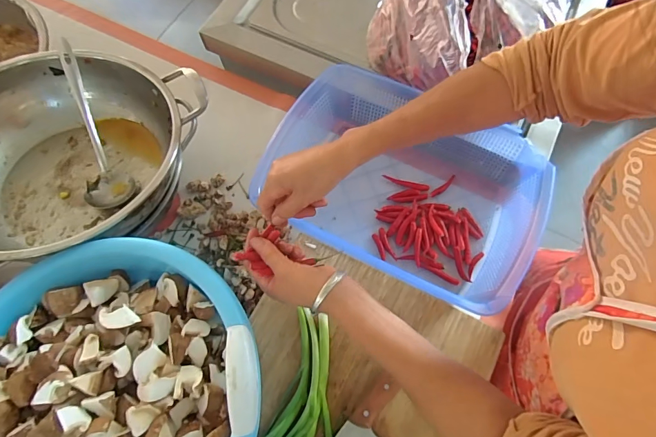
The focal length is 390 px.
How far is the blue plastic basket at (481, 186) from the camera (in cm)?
59.5
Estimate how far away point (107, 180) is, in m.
0.558
